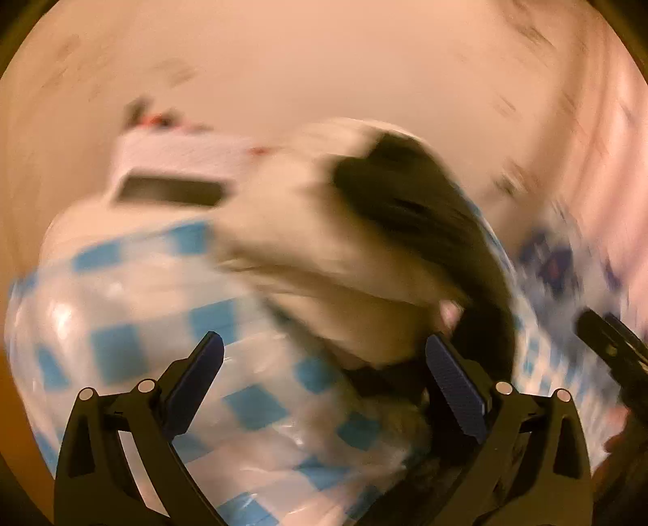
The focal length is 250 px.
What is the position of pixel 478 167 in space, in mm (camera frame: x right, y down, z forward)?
(744, -458, 951)

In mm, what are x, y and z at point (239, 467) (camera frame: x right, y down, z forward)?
(-73, 183, 162)

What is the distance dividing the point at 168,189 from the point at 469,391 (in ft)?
1.125

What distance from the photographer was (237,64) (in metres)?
0.351

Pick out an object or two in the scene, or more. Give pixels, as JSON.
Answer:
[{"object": "dark blue patterned cloth", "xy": [559, 259]}]

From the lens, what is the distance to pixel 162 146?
26.4 centimetres

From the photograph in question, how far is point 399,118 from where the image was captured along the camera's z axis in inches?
25.68

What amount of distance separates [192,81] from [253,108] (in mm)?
147

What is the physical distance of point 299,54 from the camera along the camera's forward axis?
389mm

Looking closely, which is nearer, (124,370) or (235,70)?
(124,370)

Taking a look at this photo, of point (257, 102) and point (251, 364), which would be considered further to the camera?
point (257, 102)

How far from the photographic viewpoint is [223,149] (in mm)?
325

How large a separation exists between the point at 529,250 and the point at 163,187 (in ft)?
3.583

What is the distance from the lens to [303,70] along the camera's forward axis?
0.424 meters

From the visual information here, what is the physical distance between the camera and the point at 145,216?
23.8 centimetres

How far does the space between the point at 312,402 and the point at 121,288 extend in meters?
0.246

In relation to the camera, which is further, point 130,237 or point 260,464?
point 130,237

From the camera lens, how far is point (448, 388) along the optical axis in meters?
0.081
